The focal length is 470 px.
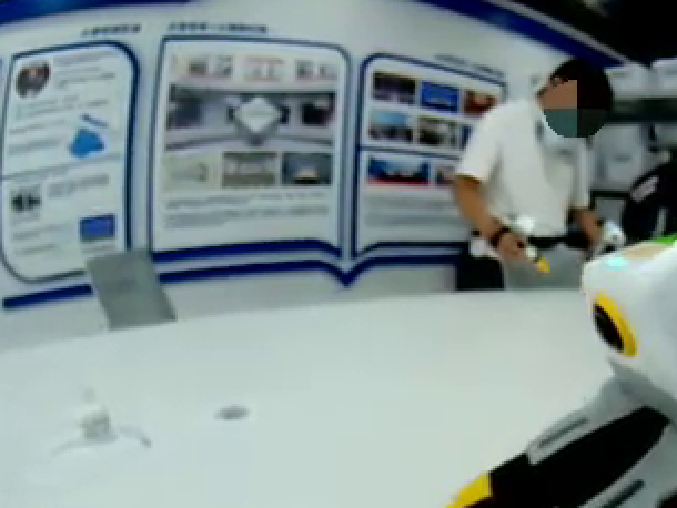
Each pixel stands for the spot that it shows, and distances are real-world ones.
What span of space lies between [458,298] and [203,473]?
0.99 metres

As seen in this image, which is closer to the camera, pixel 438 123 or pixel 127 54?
pixel 127 54

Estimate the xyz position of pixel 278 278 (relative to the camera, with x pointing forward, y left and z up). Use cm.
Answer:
(235.4, 30.0, -11.3)

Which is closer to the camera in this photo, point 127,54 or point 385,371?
point 385,371

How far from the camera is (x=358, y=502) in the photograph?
1.133 ft

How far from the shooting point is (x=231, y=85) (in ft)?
7.10

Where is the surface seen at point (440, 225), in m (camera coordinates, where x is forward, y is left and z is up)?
(2.687, -0.579, 0.173)

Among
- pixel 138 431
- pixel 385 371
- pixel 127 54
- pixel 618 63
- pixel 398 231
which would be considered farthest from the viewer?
pixel 618 63

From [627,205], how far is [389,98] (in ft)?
4.50

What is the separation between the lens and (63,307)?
195.0cm

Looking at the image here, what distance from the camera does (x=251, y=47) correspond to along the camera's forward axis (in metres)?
2.18

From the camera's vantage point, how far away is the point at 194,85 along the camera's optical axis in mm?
2094

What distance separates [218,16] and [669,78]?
2.39 meters

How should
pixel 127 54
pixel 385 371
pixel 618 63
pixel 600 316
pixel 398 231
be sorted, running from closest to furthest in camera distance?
pixel 600 316 < pixel 385 371 < pixel 127 54 < pixel 398 231 < pixel 618 63

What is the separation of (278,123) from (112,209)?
87.6cm

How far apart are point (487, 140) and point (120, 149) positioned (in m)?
1.57

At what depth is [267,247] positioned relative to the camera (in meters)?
2.32

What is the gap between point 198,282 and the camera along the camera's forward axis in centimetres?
220.2

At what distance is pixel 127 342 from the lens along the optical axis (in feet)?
2.95

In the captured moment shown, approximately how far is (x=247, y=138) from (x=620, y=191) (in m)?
2.05

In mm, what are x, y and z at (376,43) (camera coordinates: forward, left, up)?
(2419, -138, 1170)

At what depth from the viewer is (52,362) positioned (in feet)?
2.54

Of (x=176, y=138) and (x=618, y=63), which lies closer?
(x=176, y=138)
